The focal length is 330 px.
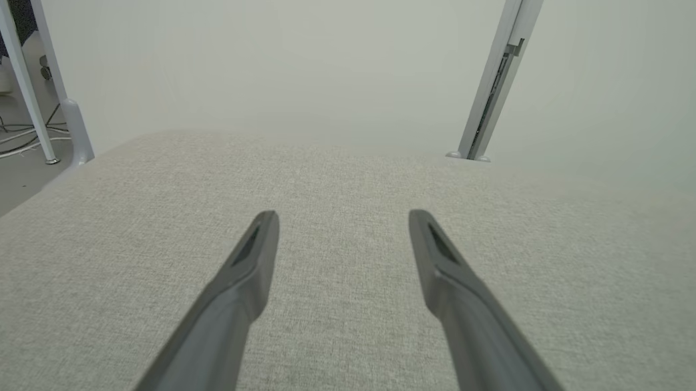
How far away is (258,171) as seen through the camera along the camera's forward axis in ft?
1.18

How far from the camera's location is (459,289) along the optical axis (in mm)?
73

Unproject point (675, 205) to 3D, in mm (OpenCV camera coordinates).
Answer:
(424, 13, 401)

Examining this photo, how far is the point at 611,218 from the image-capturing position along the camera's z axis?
344 mm

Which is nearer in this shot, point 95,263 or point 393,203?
point 95,263

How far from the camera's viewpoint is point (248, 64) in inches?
29.09

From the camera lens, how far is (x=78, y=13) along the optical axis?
2.283 feet

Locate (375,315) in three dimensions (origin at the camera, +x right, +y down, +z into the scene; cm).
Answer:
(1.7, 7.7, 20.9)

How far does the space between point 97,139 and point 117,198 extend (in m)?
0.76

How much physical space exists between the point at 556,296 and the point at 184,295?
261 mm

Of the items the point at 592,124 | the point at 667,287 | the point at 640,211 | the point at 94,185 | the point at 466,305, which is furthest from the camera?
the point at 592,124

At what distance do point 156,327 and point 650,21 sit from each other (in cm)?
94.8

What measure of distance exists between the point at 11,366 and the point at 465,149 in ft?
2.71

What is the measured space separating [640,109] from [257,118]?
0.90 metres

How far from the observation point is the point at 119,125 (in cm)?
85.0

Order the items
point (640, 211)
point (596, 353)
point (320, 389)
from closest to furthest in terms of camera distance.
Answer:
1. point (320, 389)
2. point (596, 353)
3. point (640, 211)

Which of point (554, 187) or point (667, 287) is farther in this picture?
point (554, 187)

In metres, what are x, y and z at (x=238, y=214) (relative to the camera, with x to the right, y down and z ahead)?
(-0.094, 0.016, 0.284)

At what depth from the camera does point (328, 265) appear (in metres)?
0.24

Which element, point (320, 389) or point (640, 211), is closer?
point (320, 389)

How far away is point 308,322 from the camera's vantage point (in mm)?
201

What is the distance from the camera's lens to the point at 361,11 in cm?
66.3
